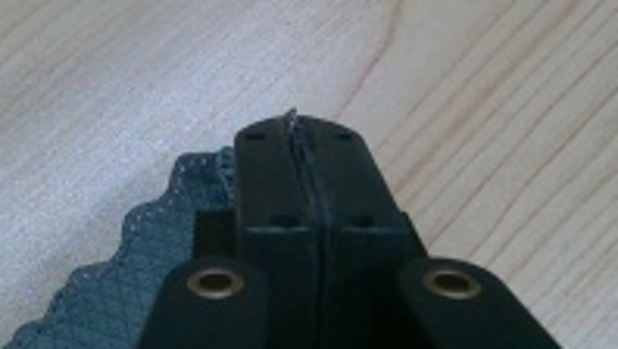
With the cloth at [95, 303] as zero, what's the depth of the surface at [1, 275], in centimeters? 2.2
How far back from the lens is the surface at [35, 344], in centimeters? 9.6
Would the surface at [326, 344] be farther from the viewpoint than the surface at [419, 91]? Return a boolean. False
